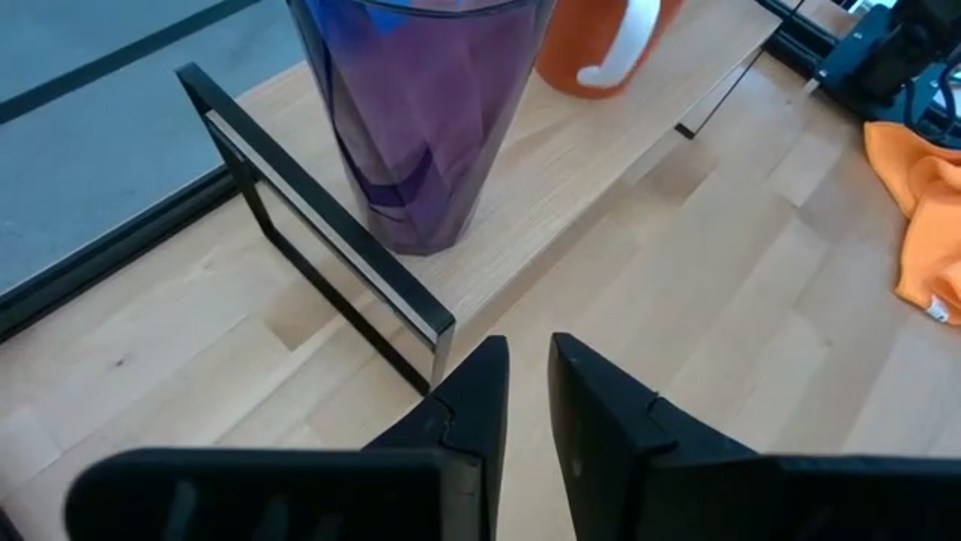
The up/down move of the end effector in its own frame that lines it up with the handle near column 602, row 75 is 69mm up.
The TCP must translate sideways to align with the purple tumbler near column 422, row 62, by 29mm left.
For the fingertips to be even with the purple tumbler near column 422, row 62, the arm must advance 58mm.
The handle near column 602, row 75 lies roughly 250mm from the fingertips.
